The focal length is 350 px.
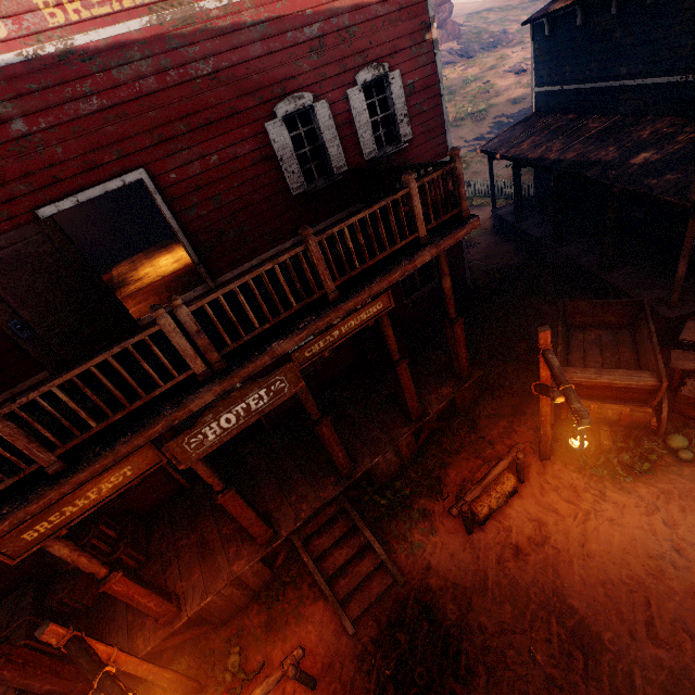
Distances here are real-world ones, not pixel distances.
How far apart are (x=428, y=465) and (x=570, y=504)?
276 cm

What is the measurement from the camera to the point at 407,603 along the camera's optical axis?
6102 mm

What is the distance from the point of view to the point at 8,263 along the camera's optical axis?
16.3 ft

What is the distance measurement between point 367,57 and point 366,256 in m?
5.14

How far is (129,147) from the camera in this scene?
19.0 ft

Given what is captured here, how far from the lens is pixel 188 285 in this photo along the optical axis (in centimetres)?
793

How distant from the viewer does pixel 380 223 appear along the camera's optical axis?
17.2 ft

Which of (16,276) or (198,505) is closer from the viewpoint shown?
(16,276)

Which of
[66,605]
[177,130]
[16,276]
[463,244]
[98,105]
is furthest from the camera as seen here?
[463,244]

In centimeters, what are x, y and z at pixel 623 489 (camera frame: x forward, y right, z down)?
(640, 509, 261)

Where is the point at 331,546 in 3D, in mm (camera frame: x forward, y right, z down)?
(7281, -330, 4175)

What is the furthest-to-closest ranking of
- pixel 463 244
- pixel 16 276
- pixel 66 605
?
pixel 463 244 > pixel 66 605 > pixel 16 276

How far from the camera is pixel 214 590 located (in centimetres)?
634

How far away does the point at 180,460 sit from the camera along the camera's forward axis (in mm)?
4699

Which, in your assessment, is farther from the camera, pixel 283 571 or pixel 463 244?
pixel 463 244

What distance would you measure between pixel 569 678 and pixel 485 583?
4.74ft

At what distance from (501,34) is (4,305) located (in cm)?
6223

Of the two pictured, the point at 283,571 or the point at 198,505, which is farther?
the point at 198,505

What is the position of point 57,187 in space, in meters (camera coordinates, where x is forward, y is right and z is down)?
(5.50, -4.60, -2.54)

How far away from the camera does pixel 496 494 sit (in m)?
6.61

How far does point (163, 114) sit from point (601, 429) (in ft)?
31.8

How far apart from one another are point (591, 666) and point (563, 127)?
13.9 metres

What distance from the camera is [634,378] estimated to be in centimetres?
636
